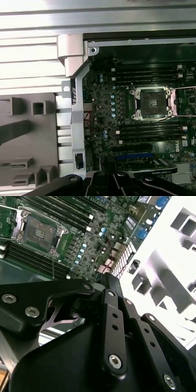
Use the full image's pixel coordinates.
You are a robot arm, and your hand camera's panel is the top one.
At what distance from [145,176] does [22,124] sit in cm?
30.4

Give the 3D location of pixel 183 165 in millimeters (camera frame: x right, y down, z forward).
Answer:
(191, 150, 356)

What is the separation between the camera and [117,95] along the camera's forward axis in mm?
365

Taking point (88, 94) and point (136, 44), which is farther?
point (88, 94)

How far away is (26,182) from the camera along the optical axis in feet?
1.123

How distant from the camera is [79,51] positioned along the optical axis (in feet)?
0.704

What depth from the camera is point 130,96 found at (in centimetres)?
36.5

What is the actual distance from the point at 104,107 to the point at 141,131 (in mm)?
99

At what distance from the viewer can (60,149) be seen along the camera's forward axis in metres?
0.375

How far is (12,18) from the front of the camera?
38.5 cm

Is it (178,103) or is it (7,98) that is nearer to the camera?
(7,98)

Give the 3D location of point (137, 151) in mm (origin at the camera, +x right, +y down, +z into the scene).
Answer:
(89, 120, 360)

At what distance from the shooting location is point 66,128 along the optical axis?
0.381 meters

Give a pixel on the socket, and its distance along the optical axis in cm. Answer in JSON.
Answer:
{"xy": [149, 104], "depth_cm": 36.4}

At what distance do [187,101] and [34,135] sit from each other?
0.361 meters

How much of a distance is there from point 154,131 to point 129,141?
60mm

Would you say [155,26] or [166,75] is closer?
[166,75]

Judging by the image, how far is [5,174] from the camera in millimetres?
364
